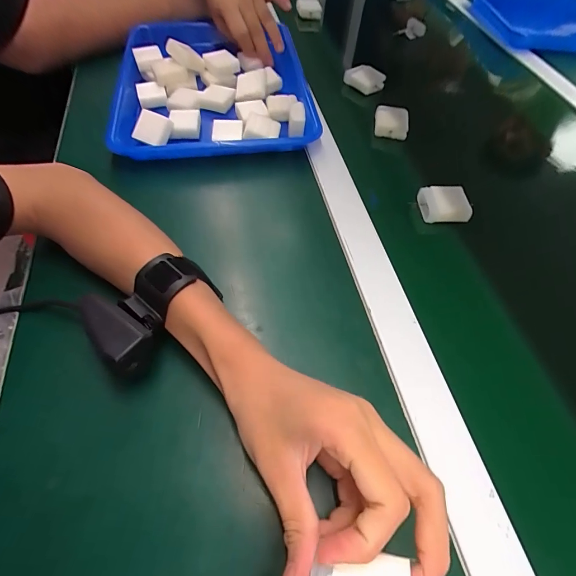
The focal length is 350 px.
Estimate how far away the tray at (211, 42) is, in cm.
48.4
